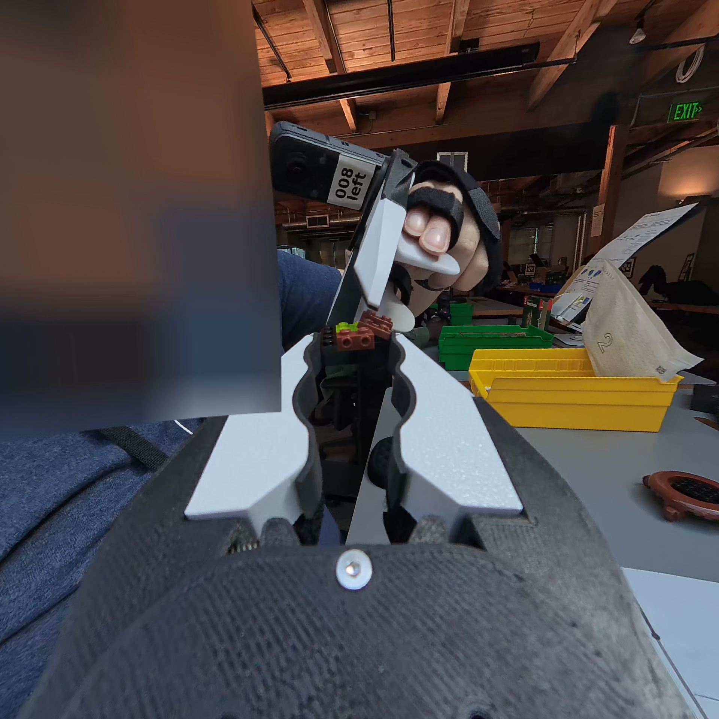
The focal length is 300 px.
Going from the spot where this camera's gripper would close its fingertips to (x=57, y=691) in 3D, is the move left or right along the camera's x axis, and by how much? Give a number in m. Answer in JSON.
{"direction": "left", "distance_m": 0.040}

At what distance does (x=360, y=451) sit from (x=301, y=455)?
3.182 ft

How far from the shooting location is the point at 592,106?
13.433 ft

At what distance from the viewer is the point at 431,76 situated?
123.46 inches

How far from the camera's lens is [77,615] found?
0.048 meters

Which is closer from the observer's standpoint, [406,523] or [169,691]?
[169,691]

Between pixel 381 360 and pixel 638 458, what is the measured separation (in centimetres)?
52.5

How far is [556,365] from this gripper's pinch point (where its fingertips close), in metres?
0.707

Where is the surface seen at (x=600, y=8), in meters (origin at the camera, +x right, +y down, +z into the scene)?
(2.124, -3.093, 2.655)

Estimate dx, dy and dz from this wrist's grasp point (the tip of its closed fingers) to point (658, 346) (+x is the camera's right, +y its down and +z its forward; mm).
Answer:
(473, -8, 322)

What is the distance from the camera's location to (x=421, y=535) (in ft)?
0.191

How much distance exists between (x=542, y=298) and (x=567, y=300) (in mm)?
103

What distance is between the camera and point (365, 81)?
10.550 feet

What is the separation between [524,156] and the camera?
14.510ft

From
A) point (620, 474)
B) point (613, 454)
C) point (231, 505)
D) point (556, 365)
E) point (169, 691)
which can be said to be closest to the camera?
point (169, 691)

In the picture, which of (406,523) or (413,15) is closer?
(406,523)

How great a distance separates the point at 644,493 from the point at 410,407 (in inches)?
18.60

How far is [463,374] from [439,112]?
15.927ft

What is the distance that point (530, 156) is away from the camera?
14.488 feet

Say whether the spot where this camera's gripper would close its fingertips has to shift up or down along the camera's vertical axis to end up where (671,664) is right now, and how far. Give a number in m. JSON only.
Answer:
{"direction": "down", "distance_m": 0.231}

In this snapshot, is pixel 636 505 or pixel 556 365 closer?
pixel 636 505

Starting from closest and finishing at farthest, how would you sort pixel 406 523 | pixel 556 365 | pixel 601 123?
pixel 406 523
pixel 556 365
pixel 601 123

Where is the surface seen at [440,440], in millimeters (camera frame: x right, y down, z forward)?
(21, 21, 78)

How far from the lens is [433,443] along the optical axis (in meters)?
0.078

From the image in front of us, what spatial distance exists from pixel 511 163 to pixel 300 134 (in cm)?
557.1

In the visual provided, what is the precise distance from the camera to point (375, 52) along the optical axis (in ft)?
11.075

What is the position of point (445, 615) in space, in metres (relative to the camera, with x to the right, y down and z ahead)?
(0.013, 0.038, 0.045)
